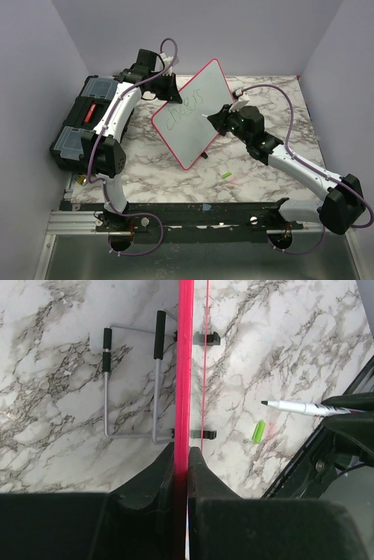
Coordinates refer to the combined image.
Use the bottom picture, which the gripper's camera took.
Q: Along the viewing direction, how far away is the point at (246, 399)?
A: 47.1 cm
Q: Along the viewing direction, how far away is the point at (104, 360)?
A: 34.0 cm
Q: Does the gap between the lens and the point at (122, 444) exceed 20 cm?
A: yep
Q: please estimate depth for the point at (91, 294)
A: 32.8 cm
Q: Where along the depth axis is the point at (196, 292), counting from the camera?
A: 40.0 cm
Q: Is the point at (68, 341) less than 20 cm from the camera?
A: nope
